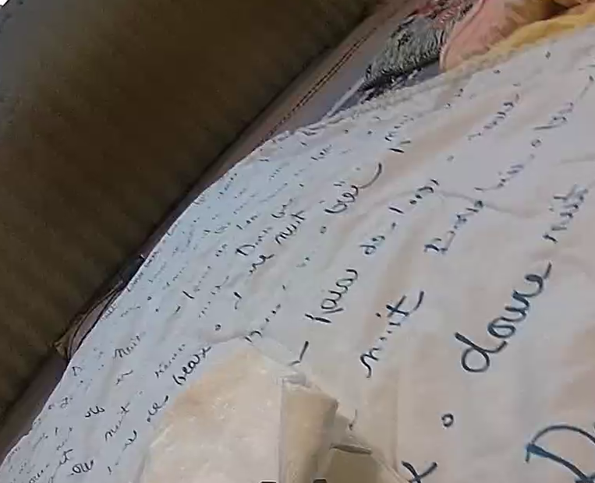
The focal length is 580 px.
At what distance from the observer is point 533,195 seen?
0.24m

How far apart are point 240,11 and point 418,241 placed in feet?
5.10

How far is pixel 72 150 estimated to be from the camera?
4.781ft

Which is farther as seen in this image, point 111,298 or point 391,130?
point 111,298

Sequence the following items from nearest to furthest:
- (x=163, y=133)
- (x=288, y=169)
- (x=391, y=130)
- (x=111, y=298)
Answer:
(x=391, y=130), (x=288, y=169), (x=111, y=298), (x=163, y=133)

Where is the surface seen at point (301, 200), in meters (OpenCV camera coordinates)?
(0.003, -0.034, 0.490)

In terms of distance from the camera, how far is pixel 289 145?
2.451ft

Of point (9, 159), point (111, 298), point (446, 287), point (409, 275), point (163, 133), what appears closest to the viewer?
point (446, 287)

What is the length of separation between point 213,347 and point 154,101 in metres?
1.29

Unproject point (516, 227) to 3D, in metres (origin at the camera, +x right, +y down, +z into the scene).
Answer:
(0.091, -0.008, 0.233)

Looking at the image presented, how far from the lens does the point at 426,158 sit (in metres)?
0.38

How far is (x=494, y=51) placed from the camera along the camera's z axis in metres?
0.47

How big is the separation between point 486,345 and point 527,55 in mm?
292

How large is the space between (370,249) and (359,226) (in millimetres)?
38

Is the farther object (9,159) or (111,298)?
(9,159)

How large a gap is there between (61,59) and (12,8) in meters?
0.23

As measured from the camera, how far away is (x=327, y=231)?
1.281 feet

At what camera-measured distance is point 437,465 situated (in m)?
0.17

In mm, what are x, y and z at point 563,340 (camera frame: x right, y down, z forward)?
(82, 27, 164)

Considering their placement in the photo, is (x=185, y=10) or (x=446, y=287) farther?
(x=185, y=10)

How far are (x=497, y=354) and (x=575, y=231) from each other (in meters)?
0.06

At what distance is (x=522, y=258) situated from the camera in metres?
0.21

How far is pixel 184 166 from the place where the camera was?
5.182ft
